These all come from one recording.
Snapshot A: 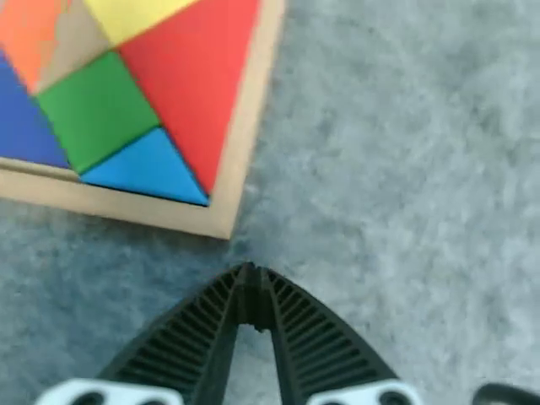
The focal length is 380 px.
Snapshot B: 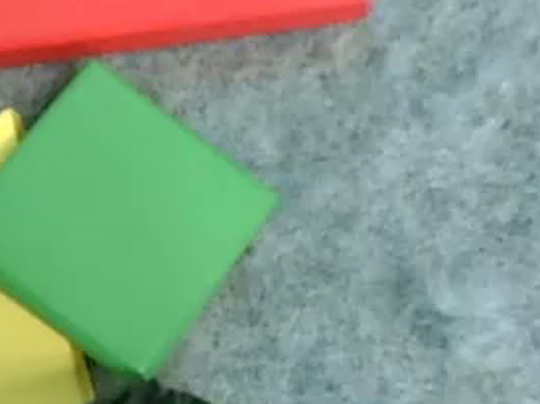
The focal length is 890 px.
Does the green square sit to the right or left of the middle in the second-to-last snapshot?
left
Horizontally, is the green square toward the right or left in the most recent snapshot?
left
